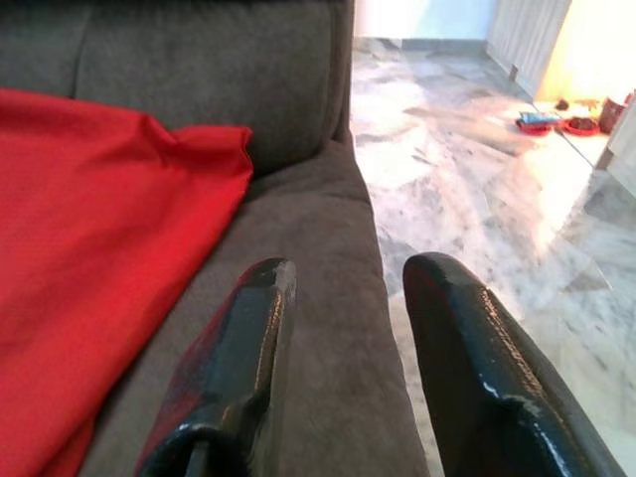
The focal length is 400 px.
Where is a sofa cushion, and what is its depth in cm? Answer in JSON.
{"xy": [261, 65], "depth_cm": 43.8}
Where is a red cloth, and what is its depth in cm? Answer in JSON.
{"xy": [117, 204], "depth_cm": 38.0}
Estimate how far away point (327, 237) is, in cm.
39.4
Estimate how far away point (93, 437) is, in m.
0.273
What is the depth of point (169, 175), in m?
0.428
